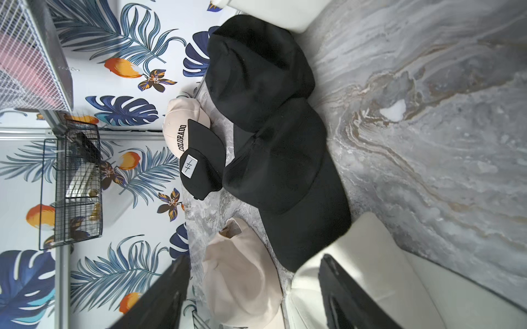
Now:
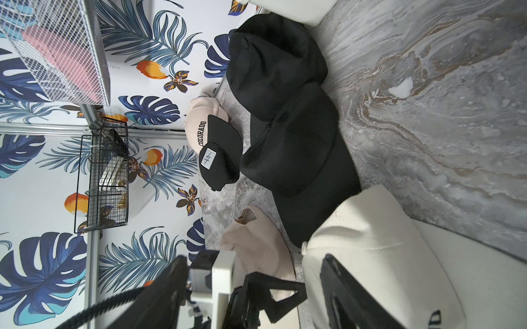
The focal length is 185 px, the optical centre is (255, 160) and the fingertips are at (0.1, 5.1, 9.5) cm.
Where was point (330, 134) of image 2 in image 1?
[318, 154]
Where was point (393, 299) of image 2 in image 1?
out of view
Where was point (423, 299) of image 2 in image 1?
out of view
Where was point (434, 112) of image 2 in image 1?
[428, 140]
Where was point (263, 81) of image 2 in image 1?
[245, 93]
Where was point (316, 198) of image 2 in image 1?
[303, 218]
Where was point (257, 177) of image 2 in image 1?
[241, 196]
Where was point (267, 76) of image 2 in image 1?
[250, 88]
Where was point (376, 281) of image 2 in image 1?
out of view
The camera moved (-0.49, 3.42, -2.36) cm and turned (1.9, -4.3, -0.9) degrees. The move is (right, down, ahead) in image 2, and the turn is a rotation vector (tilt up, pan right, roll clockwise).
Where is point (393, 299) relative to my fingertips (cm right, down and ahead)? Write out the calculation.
In image 1: out of view, so can't triangulate
Depth ≈ 14.0 cm
Right of the camera ≈ 10.5 cm
Down from the camera ≈ 9.8 cm
Offset = (right, down, depth) − fingertips = (10.5, 9.8, 14.0) − (0.1, 5.1, 9.5) = (10.4, 4.7, 4.5) cm
Is that point where the fingertips would close? no
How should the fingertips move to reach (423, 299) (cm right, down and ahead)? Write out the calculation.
In image 1: out of view, so can't triangulate
Depth ≈ 14.0 cm
Right of the camera ≈ 12.8 cm
Down from the camera ≈ 9.8 cm
Offset = (right, down, depth) − fingertips = (12.8, 9.8, 14.0) − (0.1, 5.1, 9.5) = (12.7, 4.7, 4.5) cm
Is that point where the fingertips would close? no
